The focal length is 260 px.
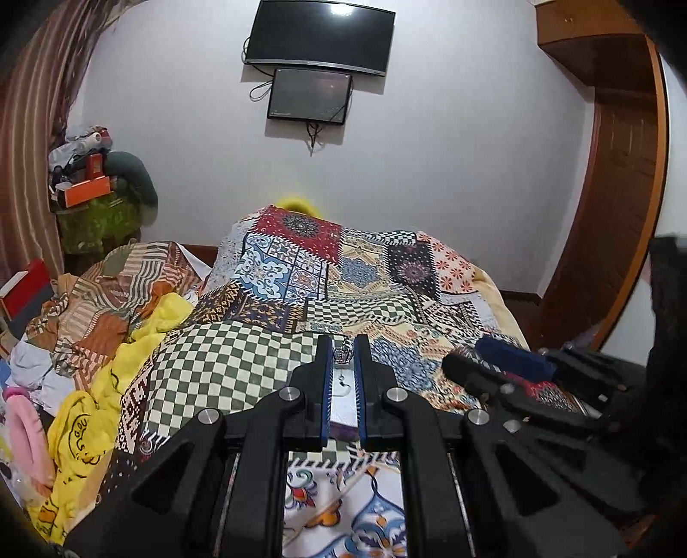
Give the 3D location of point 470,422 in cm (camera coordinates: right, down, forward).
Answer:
(3.7, 4.2, 6.2)

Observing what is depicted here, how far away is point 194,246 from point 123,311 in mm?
367

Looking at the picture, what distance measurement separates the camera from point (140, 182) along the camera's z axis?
1.084m

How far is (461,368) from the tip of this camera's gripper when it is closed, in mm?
67

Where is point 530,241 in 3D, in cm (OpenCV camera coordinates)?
(143.7, -26.8, 165.4)

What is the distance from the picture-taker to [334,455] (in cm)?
22.4

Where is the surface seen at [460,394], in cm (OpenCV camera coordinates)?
(14.7, 14.9, 28.6)

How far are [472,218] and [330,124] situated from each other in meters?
1.040

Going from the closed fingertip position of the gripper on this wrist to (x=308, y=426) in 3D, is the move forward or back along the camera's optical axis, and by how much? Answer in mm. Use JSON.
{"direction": "back", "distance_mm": 60}

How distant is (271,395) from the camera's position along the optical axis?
0.255ft

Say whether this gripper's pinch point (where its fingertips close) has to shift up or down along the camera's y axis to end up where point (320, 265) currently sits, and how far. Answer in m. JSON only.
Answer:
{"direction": "up", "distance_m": 0.062}

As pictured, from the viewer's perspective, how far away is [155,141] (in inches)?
43.42

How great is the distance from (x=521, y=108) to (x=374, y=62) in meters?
1.012

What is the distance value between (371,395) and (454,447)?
0.032 metres

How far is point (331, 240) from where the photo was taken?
75.1 centimetres

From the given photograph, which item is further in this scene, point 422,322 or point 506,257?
point 506,257

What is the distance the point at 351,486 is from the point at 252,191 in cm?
143.9

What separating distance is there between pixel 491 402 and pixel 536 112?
6.577ft

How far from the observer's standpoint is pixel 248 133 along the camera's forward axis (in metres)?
1.189

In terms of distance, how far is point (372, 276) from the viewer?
2.291 feet

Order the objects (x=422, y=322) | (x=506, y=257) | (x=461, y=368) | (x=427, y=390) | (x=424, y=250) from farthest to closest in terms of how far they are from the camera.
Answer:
1. (x=506, y=257)
2. (x=424, y=250)
3. (x=422, y=322)
4. (x=427, y=390)
5. (x=461, y=368)

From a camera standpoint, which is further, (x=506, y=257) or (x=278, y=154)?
(x=506, y=257)

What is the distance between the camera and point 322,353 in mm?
104

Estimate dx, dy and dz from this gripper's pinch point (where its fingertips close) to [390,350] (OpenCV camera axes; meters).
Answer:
(0.068, 0.071, 0.237)

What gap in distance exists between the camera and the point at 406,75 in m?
1.090

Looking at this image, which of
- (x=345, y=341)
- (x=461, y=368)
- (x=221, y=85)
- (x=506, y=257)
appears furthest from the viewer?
(x=506, y=257)

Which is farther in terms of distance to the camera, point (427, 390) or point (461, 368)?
point (427, 390)
